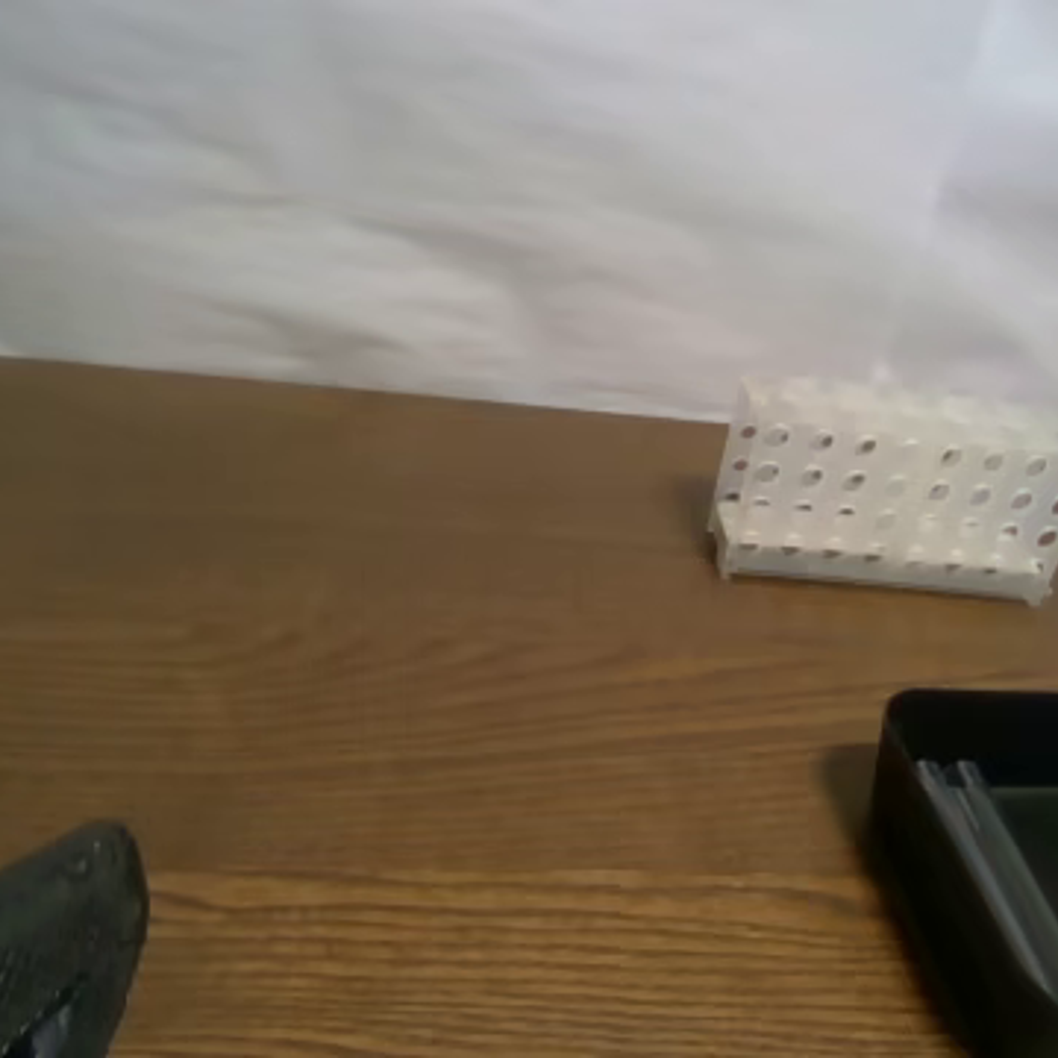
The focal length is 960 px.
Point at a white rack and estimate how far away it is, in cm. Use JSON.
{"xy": [897, 489], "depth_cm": 48.9}
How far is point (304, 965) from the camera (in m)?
0.274
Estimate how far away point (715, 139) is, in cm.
57.4
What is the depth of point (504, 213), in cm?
58.4
